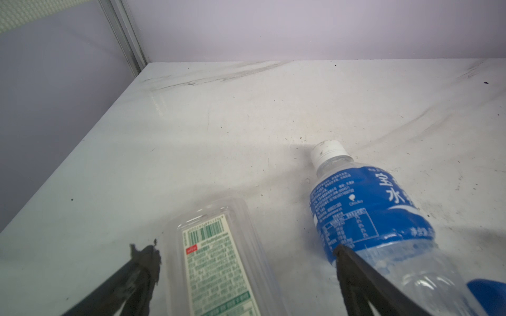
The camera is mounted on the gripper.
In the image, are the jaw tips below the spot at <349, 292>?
No
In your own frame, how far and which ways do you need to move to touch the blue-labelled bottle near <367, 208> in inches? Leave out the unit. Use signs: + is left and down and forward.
-2.8, -0.6, +0.7
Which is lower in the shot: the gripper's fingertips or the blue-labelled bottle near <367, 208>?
The gripper's fingertips
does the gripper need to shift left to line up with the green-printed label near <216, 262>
Yes
